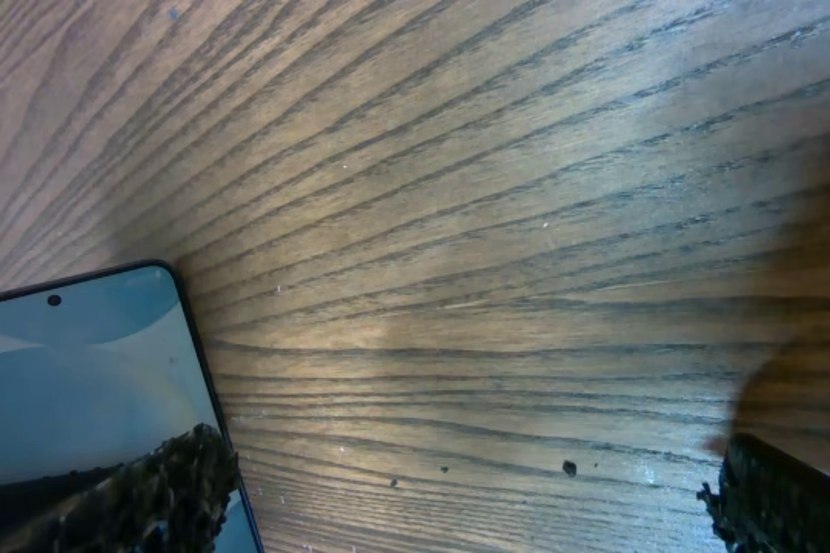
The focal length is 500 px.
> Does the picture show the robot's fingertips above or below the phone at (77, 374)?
The robot's fingertips appear below the phone at (77, 374) in the picture.
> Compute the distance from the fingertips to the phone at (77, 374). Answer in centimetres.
The distance separating the phone at (77, 374) from the fingertips is 15.3 centimeters.
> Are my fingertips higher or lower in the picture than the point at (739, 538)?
The fingertips are higher in the picture.
